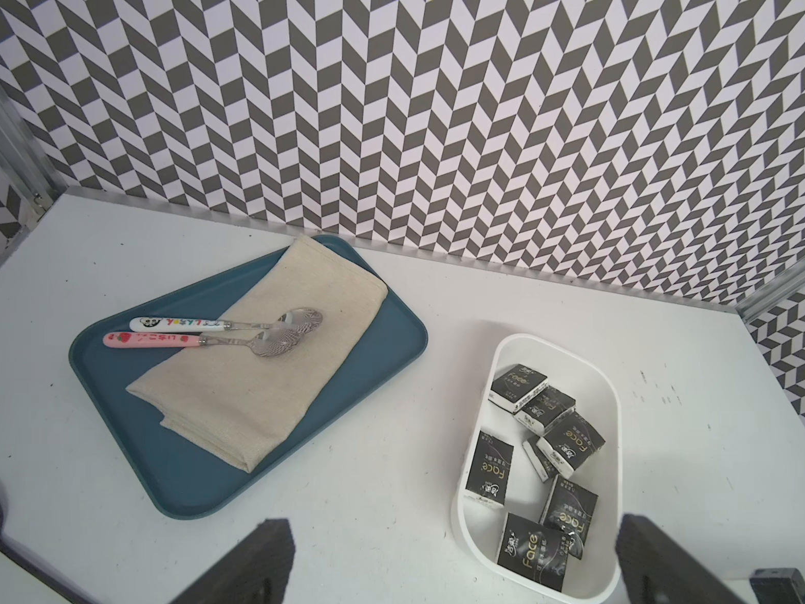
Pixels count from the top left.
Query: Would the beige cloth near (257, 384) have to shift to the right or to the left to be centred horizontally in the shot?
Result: right
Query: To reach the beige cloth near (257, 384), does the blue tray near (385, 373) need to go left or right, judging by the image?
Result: left
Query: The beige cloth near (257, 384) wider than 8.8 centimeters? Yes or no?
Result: yes
